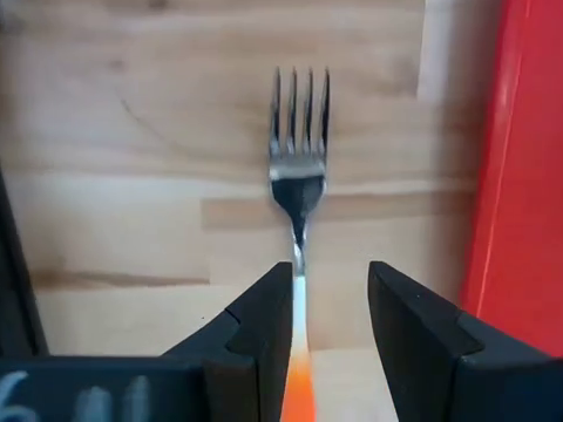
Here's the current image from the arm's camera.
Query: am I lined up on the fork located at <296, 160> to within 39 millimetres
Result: Yes.
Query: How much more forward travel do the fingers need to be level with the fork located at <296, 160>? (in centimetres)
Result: 7.6 centimetres.
